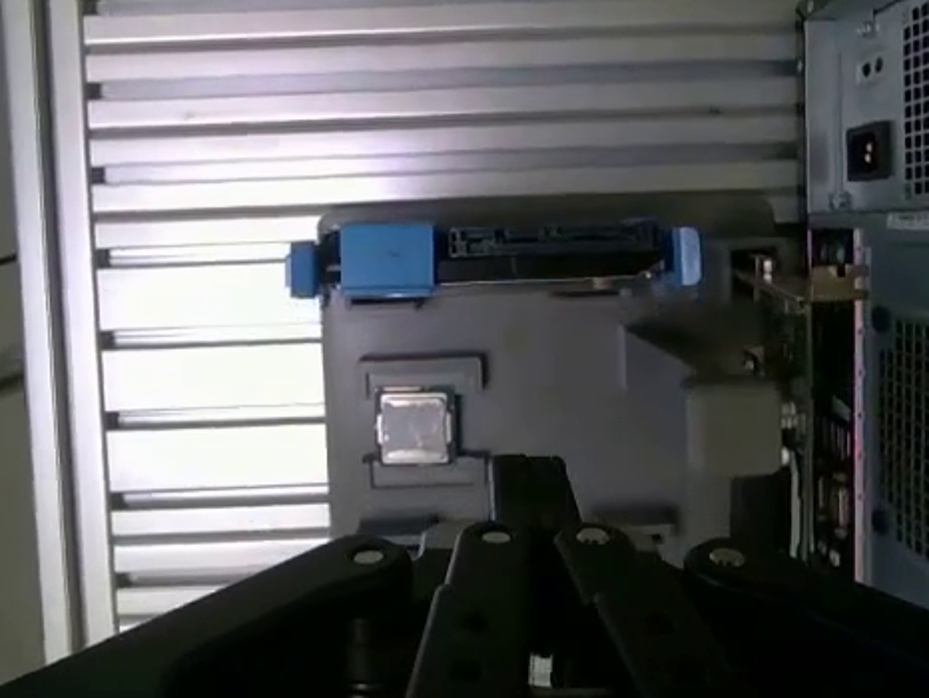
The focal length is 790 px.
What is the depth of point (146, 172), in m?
0.373
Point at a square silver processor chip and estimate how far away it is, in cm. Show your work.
Position in the image: (415, 417)
Edge pixels: (414, 389), (414, 465)
Apparent size = 465 - 389 = 76 px
True size ≈ 3.5 cm
Depth = focal length · true size / apparent size = 790 · 3.5 / 76 = 36.4 cm
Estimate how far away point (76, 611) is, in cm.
38.2
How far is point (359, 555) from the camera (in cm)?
11.2
